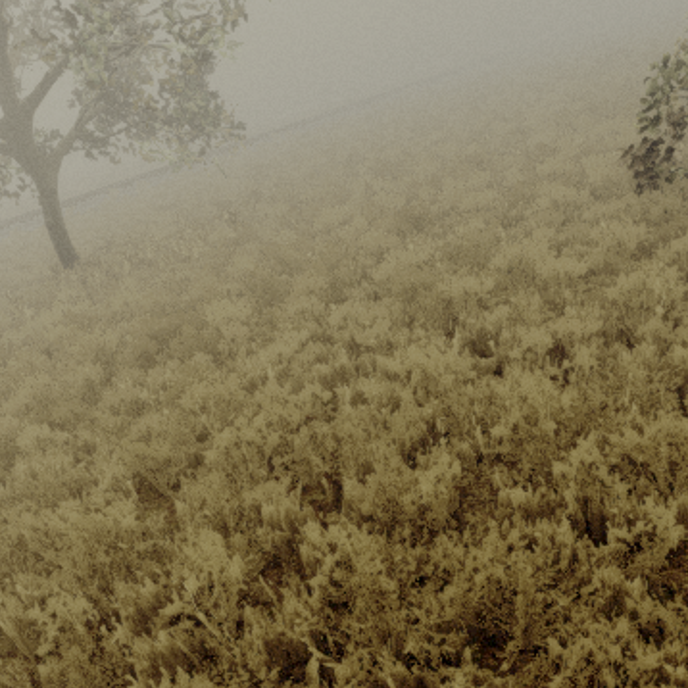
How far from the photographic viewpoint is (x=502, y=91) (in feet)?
97.0

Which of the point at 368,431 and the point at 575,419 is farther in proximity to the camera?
the point at 368,431

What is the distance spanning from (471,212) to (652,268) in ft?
18.3

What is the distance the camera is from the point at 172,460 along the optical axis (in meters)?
5.63

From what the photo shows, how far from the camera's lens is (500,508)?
4.12m

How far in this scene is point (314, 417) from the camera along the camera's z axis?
6.30m

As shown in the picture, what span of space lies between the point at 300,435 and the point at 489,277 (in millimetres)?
3199

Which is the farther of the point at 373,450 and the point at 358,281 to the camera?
the point at 358,281

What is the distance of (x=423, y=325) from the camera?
23.6 ft

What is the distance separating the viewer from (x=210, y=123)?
1645cm

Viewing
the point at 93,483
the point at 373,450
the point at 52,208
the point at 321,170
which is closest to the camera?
the point at 373,450

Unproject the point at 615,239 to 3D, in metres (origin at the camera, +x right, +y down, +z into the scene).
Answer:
(3.19, -1.18, 7.62)

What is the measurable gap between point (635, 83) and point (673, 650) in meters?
21.2

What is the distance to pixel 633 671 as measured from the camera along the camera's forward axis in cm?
268

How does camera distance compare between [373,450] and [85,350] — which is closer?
[373,450]

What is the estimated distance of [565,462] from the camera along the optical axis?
164 inches

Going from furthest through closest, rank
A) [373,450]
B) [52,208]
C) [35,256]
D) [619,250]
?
[35,256] > [52,208] > [619,250] > [373,450]

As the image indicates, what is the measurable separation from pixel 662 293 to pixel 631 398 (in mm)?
1710

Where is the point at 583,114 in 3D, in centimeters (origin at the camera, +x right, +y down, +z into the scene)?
(595, -561, 1657)

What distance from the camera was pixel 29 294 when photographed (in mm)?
12707

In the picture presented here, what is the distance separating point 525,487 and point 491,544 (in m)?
1.32

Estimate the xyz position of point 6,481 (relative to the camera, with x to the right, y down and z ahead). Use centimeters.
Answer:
(-336, 138, 585)

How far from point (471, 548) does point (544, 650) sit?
0.70 metres
